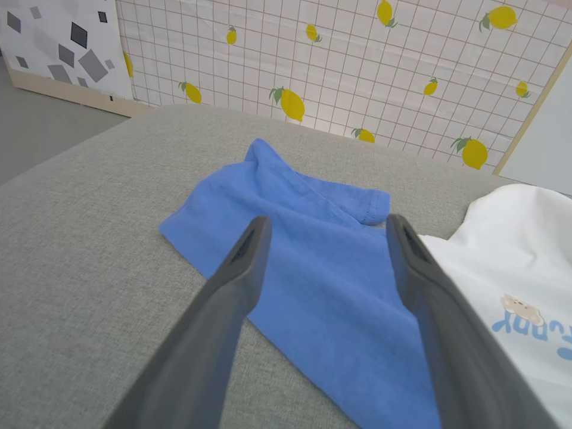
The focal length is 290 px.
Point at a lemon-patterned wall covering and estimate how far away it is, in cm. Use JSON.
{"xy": [414, 76], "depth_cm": 79.8}
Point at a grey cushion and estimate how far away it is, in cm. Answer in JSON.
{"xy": [67, 288], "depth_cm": 17.3}
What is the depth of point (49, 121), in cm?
94.7
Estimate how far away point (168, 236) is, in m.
0.209
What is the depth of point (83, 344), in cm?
15.2
